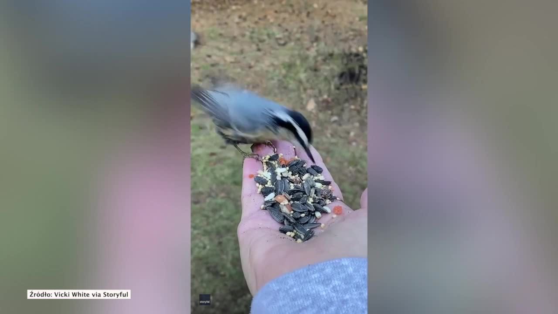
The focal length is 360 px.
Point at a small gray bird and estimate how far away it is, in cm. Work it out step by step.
Position in the image: (251, 118)
Edges: (191, 95), (312, 139)
Size in the image = sqrt((312 - 191)^2 + (139 - 95)^2) = 129 px
Physical size ≈ 10.0 cm
Distance = focal length * physical size / size in the image = 360 * 10.0 / 129 = 27.9 cm
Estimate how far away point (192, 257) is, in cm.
26.0
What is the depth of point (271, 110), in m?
0.279
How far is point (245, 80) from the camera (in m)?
0.272
